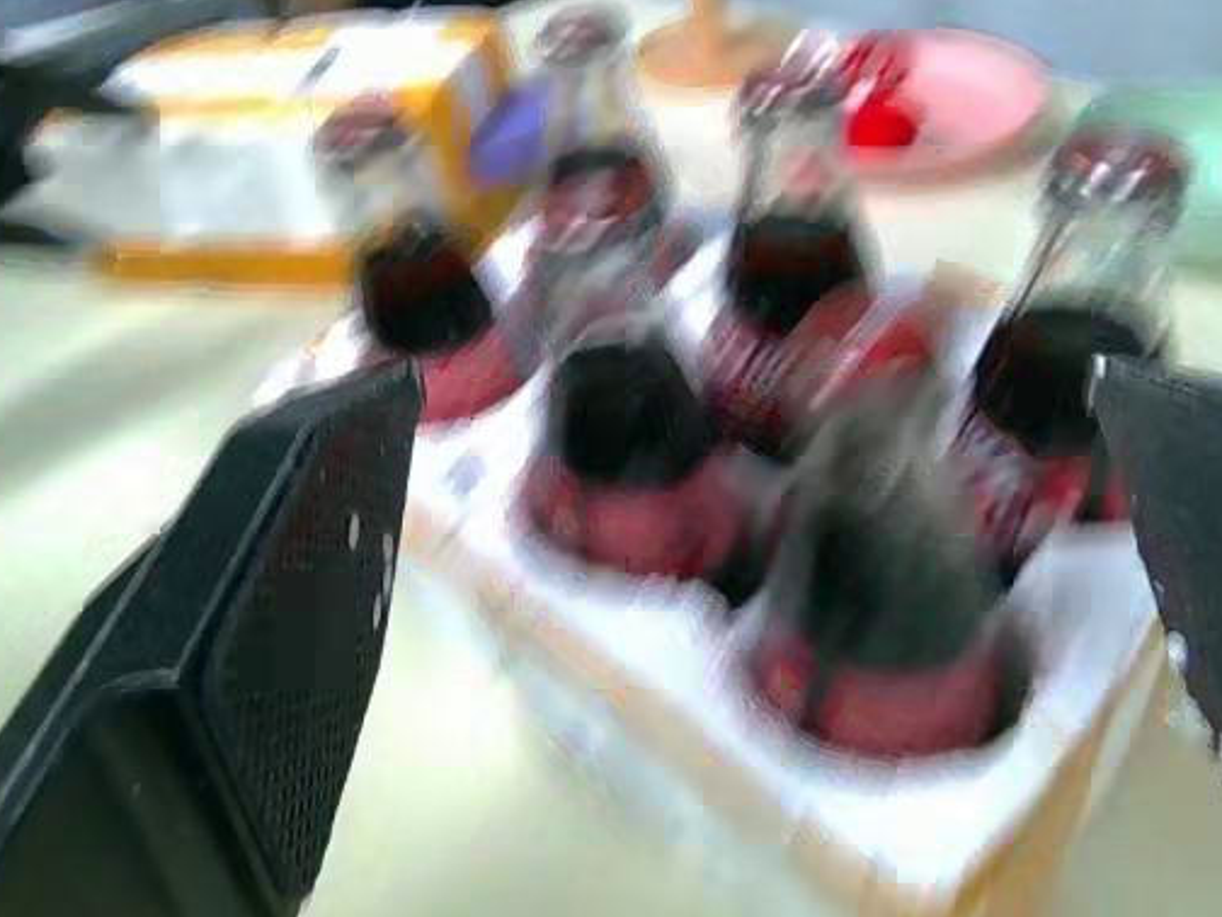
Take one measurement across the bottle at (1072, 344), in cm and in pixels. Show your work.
True size ≈ 10.5 cm
Edges: (1019, 565), (1124, 129)
Size in the image = sqrt((1124 - 1019)^2 + (565 - 129)^2) = 448 px
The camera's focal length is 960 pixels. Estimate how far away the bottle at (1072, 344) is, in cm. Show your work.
Distance = focal length * true size / size in the image = 960 * 10.5 / 448 = 22.5 cm
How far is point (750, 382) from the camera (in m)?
0.277
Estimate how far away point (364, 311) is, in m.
0.288
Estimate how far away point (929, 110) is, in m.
0.626
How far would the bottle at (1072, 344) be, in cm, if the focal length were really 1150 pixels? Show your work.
Distance = focal length * true size / size in the image = 1150 * 10.5 / 448 = 27.0 cm
